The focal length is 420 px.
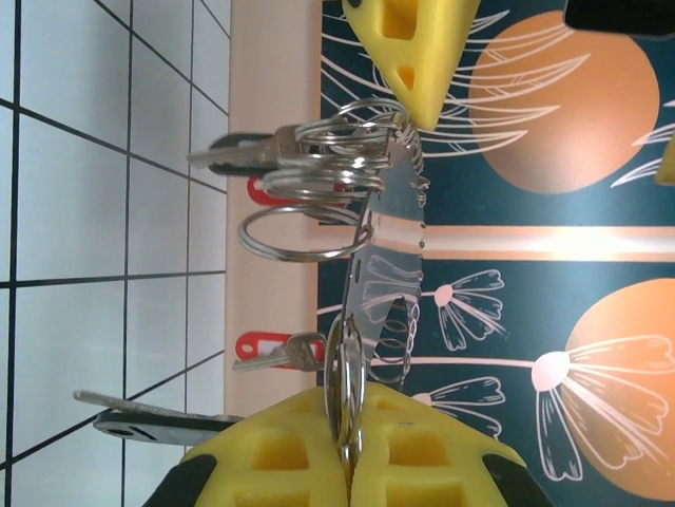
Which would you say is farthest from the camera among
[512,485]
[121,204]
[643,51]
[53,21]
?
[643,51]

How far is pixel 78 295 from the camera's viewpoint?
0.281 meters

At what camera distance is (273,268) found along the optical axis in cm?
56.5

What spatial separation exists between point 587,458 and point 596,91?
45.7 cm

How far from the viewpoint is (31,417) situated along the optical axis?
245 millimetres

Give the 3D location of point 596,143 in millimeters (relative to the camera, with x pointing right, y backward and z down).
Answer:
(323, -515, -143)

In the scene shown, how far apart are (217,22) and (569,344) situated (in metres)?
0.583

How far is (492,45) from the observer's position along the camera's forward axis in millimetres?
536

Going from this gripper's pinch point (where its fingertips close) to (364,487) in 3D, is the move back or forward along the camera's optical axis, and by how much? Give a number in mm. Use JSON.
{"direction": "back", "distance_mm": 38}

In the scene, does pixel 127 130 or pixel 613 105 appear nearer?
pixel 127 130

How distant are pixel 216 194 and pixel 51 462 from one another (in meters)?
0.315

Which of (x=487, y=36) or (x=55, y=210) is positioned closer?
(x=55, y=210)

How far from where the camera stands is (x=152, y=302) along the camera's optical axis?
369 millimetres

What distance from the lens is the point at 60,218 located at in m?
0.265

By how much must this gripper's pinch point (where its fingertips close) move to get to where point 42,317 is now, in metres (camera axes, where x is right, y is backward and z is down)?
(-0.182, -0.159, 0.002)

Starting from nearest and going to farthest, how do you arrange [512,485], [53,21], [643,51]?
[512,485]
[53,21]
[643,51]

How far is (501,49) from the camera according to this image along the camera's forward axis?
53.5 centimetres

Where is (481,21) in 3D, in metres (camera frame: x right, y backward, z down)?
(0.188, -0.538, -0.307)

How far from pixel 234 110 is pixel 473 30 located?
0.331 metres

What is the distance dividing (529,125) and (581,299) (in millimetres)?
229

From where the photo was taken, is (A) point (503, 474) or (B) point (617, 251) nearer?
(A) point (503, 474)

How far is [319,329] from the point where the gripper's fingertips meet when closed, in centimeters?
46.9

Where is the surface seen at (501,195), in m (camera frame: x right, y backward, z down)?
(0.211, -0.532, -0.079)

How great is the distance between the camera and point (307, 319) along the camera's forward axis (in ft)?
1.835

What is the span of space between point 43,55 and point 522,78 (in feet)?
1.682

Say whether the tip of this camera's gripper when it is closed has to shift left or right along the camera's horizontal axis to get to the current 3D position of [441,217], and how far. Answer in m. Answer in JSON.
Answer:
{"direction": "right", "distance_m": 0.134}

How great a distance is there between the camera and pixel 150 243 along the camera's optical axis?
36.4cm
